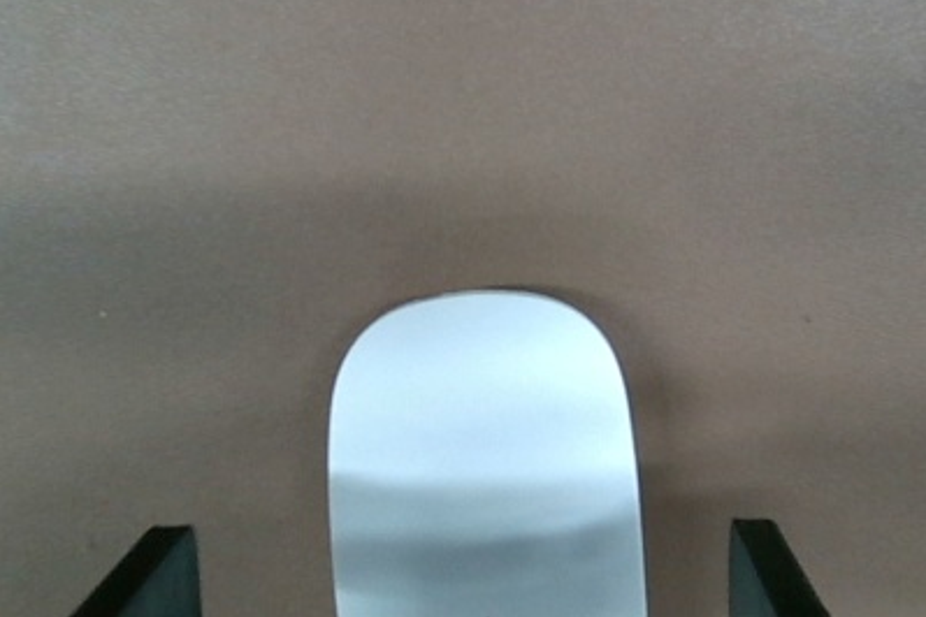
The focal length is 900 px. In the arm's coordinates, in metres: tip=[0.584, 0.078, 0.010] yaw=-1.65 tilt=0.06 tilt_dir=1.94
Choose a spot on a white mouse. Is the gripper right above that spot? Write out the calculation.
White mouse: pixel (488, 527)
Going straight down, the gripper lands at: (472, 523)
Gap right in the image ≈ 0.003 m
Gap up in the image ≈ -0.002 m
Image right, in the arm's axes = (cos(yaw), sin(yaw)) = (cos(-1.65), sin(-1.65)) = (-0.079, -0.997)
Image up, in the arm's axes = (-sin(yaw), cos(yaw)) = (0.997, -0.079)
Move = gap right × image right + gap up × image up = 0.003 × (-0.079, -0.997) + (-0.002) × (0.997, -0.079) = (-0.002, -0.003) m
Target = tip + move = (0.584, 0.078) + (-0.002, -0.003) = (0.582, 0.075) m
Length of the move = √((-0.002)² + (-0.003)²) = 0.004 m
Lined up (within 0.02 m)? 0.004 < 0.02, so yes
